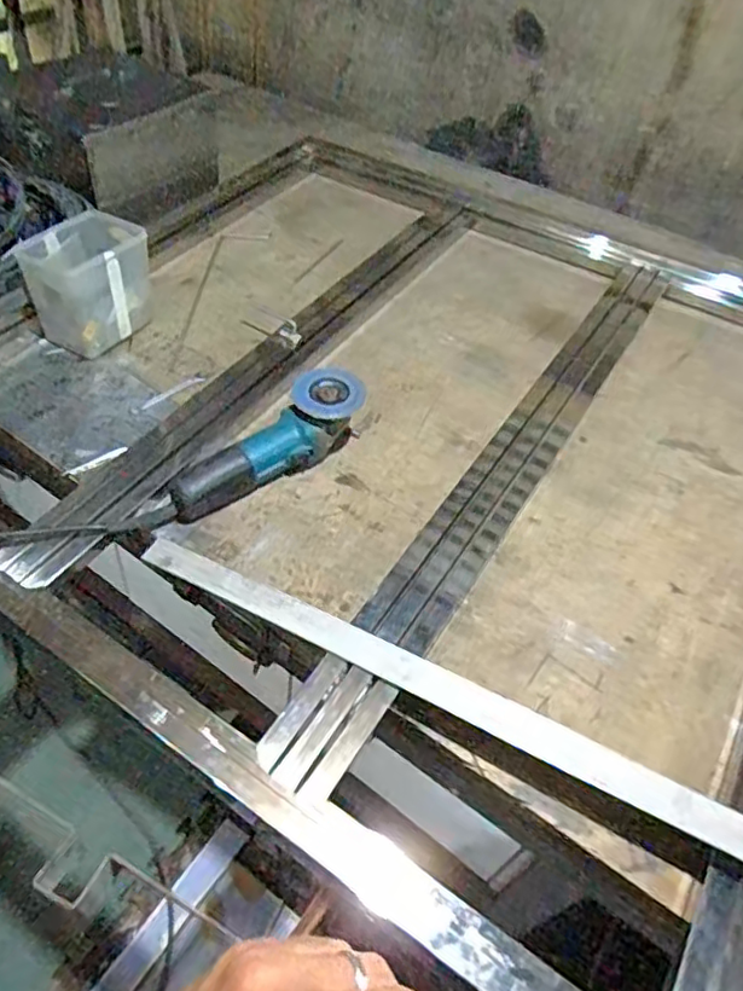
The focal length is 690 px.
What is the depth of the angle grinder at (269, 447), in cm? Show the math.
Edge pixels: (183, 524), (359, 379)
Real size ≈ 30.0 cm
Size in the image = √((359 − 183)² + (524 − 379)²) = 228 px
Distance from the camera = focal length × real size / size in the image = 690 × 30.0 / 228 = 90.8 cm
